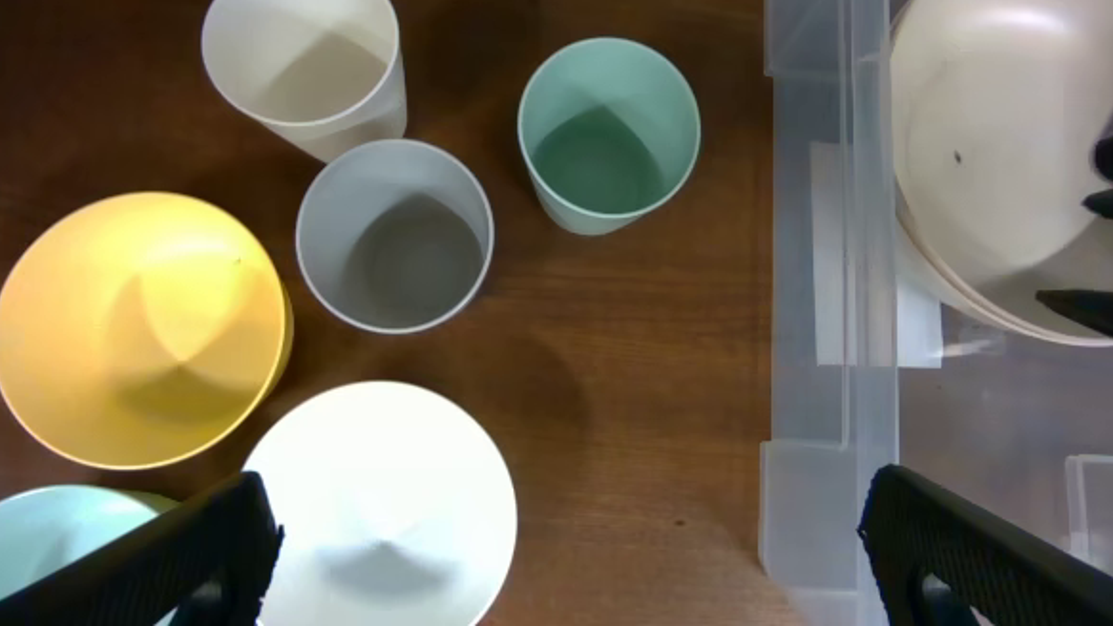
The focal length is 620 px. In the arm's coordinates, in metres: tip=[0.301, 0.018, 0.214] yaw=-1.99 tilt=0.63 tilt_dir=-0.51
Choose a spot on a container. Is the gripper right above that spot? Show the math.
Container: pixel (1026, 403)
Spot straight below the gripper: (542, 425)
Offset right in the picture ≈ 0.267 m
Offset up in the picture ≈ 0.014 m
Picture right, in the arm's axes = (cos(yaw), sin(yaw)) = (cos(-1.99), sin(-1.99)) = (-0.407, -0.913)
Picture up, in the arm's axes = (-sin(yaw), cos(yaw)) = (0.913, -0.407)
Move = offset right × picture right + offset up × picture up = 0.267 × (-0.407, -0.913) + 0.014 × (0.913, -0.407) = (-0.096, -0.249) m
Goal = tip + move = (0.301, 0.018) + (-0.096, -0.249) = (0.205, -0.231) m
Length of the move = √((-0.096)² + (-0.249)²) = 0.267 m
Lined up (within 0.02 m)? 0.267 ≥ 0.02, so no
